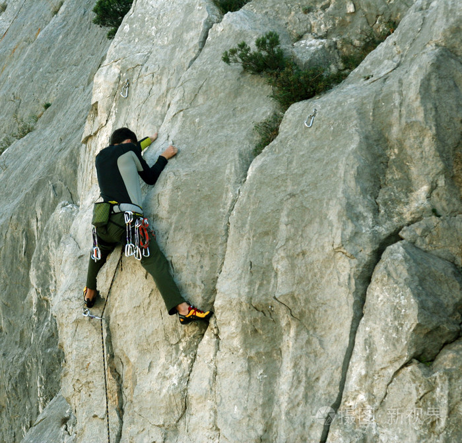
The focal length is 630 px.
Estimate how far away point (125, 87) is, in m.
10.703
